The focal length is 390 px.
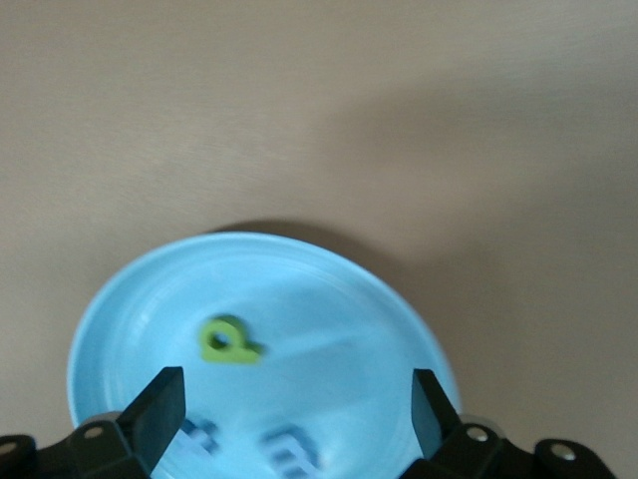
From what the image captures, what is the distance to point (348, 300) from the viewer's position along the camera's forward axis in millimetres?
194

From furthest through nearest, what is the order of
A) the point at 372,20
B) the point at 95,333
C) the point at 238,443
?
1. the point at 238,443
2. the point at 95,333
3. the point at 372,20

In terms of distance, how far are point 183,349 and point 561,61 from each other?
23.2 cm

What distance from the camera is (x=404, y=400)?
0.203m

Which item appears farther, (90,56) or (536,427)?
(536,427)

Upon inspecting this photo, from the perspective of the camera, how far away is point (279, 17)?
0.565ft

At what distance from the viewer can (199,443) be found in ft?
0.720

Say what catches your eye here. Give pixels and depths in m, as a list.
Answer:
- yellow-green foam letter [227, 342]: 0.207 m

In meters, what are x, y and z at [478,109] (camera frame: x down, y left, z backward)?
(-0.061, -0.071, -0.173)

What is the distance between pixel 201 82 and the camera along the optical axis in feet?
0.598

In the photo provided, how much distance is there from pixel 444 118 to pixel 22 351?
27.1cm

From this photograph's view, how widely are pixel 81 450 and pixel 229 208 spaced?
0.122 m

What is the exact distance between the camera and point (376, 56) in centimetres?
17.2

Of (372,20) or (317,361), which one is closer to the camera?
(372,20)

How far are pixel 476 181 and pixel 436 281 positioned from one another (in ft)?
0.172

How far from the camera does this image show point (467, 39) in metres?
0.167

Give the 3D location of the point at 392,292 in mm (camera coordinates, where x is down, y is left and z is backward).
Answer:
(21, -30, -168)

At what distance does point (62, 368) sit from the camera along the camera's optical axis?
0.756 ft
